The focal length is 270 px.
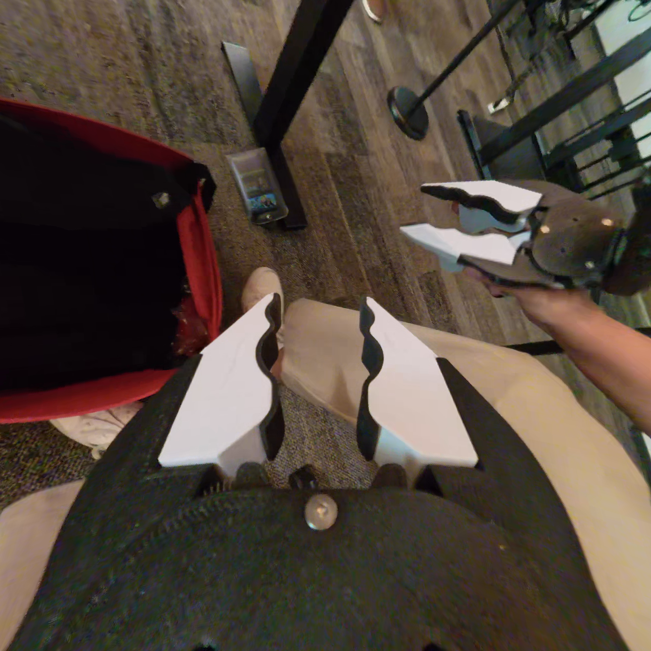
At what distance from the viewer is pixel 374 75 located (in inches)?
46.20

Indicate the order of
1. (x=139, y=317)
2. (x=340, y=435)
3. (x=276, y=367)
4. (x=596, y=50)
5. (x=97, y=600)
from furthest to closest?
(x=596, y=50) > (x=340, y=435) > (x=276, y=367) > (x=139, y=317) > (x=97, y=600)

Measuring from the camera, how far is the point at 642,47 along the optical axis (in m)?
0.975

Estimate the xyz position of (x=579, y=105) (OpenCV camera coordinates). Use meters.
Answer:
(2.891, -2.505, 3.111)

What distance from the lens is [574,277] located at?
21.3 cm

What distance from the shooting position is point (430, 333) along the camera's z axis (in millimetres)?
310

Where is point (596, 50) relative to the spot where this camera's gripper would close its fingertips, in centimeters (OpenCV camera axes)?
(413.9, -419.2, 402.3)

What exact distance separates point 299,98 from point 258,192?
238mm

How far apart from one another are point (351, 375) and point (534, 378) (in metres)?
0.197

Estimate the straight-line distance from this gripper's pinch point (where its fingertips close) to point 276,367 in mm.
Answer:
436

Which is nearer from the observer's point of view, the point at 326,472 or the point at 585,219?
the point at 585,219

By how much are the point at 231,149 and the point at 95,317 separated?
24.33 inches

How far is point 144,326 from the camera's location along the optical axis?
43.9cm

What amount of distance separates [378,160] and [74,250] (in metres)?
1.072

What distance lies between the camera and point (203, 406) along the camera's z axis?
2.95 inches

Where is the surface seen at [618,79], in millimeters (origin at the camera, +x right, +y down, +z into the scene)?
(4633, -3894, 4317)

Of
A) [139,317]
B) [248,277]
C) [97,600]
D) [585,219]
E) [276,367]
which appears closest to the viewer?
[97,600]

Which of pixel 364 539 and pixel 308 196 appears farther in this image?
pixel 308 196

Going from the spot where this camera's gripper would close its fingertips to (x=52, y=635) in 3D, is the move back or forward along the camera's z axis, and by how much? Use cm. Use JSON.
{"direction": "back", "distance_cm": 11.3}

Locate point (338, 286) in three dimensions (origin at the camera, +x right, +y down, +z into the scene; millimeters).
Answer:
(43, -125, 869)

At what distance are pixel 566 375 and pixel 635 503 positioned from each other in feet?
6.069

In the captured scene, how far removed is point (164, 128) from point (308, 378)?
0.724m

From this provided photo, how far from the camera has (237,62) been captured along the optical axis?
2.589 feet

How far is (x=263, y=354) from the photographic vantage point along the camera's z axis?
0.316 feet

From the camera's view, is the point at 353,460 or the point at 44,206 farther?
the point at 353,460

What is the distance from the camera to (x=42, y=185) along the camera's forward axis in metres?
0.259

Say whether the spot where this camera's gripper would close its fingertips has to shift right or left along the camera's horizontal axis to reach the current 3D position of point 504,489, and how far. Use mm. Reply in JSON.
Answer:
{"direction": "right", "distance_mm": 38}
